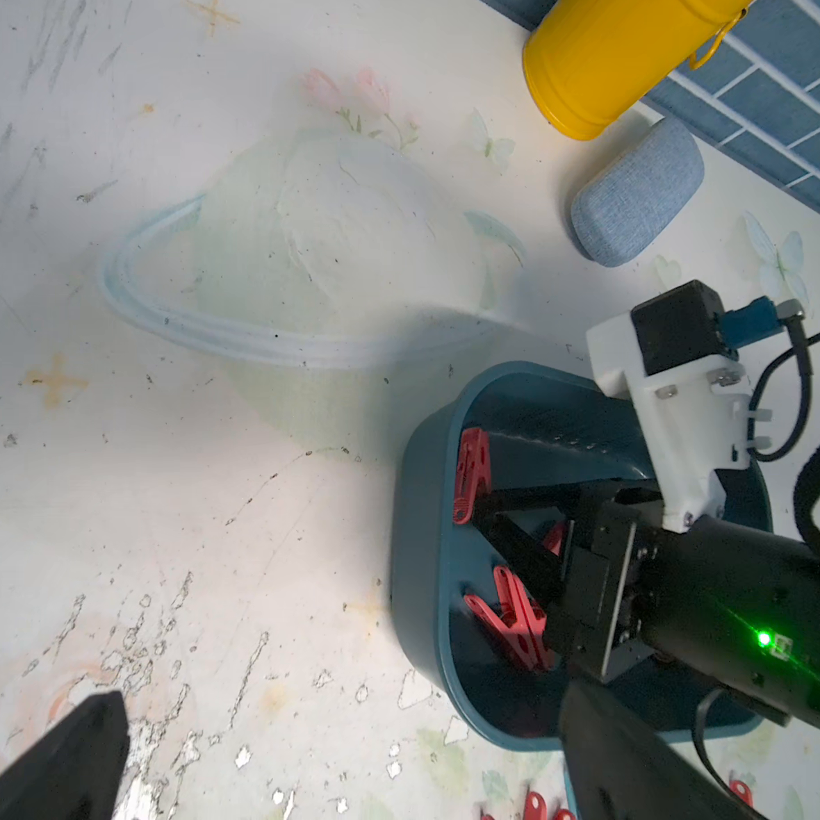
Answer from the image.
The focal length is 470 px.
On a round trip from its current spot to the red clip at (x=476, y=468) and back, does the gripper's return leg head left in the camera view? Answer: yes
In top-left-origin pixel coordinates, is the y of the red clip minus the y of the red clothespin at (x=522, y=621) negative or positive? Answer: negative
